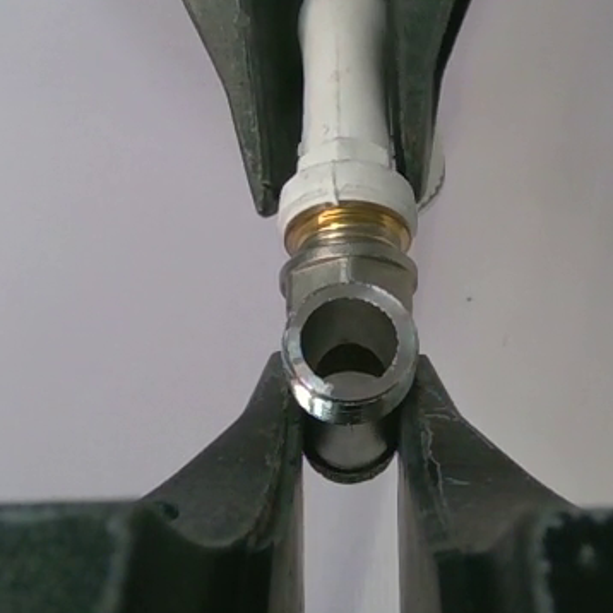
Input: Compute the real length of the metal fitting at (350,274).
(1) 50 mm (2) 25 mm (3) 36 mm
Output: 1
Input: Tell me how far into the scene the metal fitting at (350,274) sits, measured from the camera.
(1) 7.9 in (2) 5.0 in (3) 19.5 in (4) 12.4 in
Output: 2
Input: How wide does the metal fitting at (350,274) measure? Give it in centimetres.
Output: 2.1 cm.
